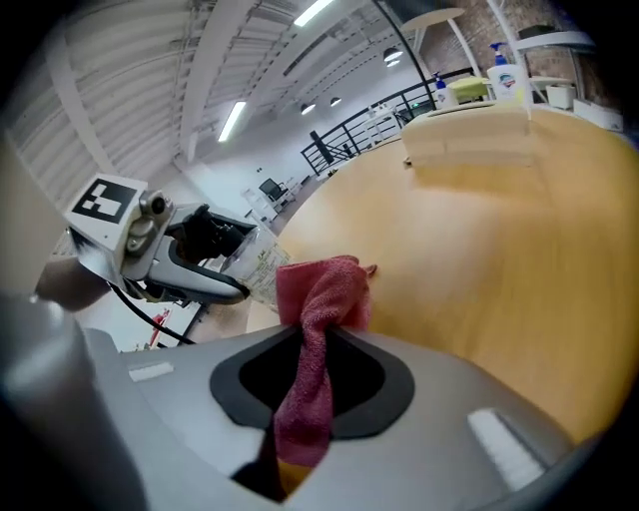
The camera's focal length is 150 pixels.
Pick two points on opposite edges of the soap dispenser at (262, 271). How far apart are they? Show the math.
Physical size: about 5.1 cm
Edge pixels: (248, 288), (281, 249)
Apparent size = sqrt((281 - 248)^2 + (288 - 249)^2) = 51 px
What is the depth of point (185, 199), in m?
2.756
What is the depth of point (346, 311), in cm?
10.7
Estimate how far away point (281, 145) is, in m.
4.244
